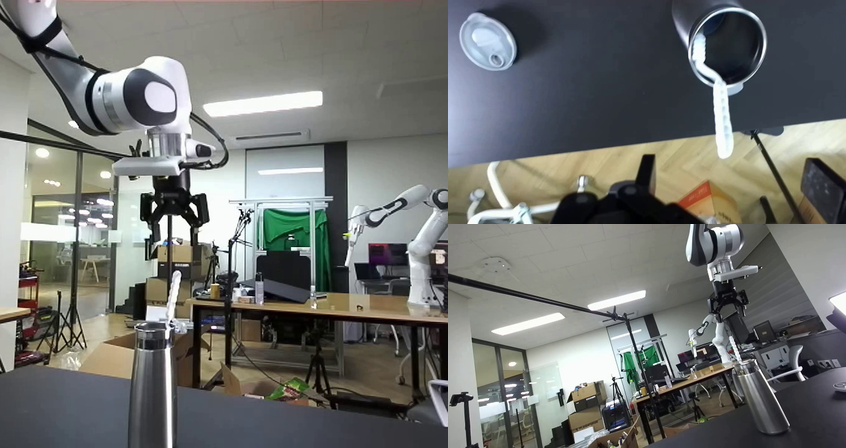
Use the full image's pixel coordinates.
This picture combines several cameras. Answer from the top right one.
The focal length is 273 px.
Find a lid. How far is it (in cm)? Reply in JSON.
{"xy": [489, 43], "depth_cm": 47.5}
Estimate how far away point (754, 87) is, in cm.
57.9
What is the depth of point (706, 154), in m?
1.636
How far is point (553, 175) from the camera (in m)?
1.626
